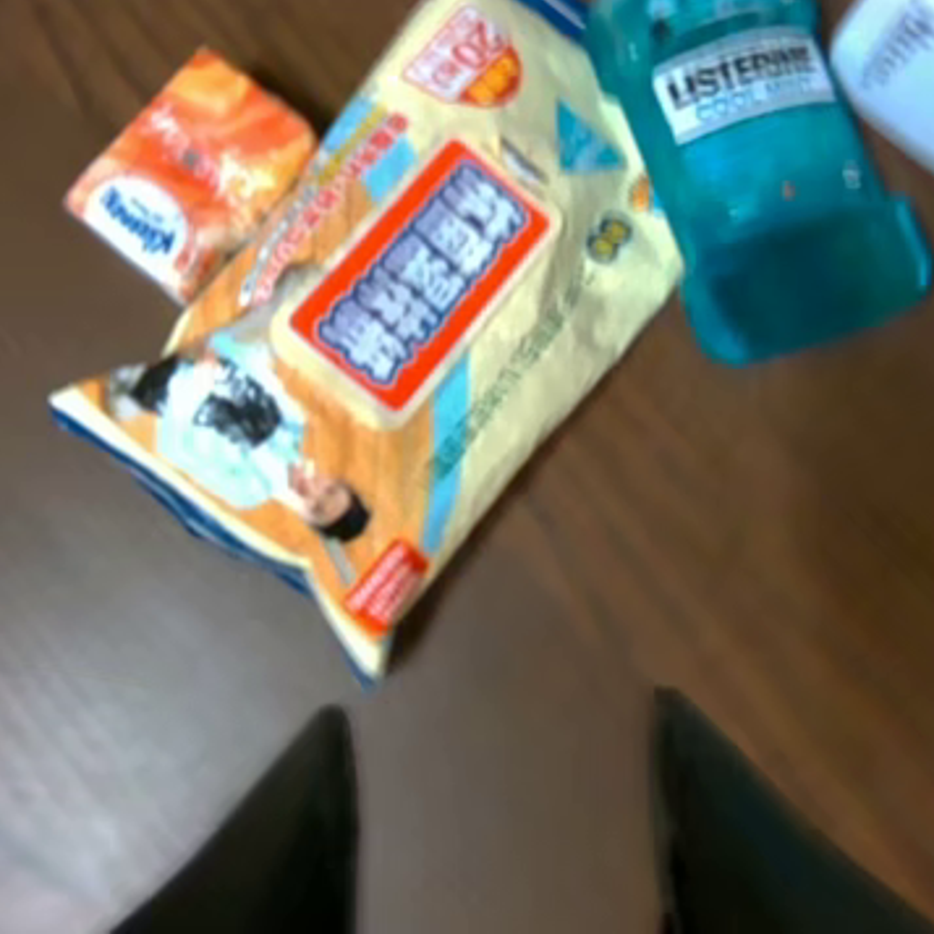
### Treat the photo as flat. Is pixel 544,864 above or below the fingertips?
below

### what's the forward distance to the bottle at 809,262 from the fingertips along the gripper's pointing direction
0.199 meters

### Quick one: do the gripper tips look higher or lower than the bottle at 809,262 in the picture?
lower

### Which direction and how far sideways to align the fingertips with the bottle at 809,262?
0.104 meters to the right

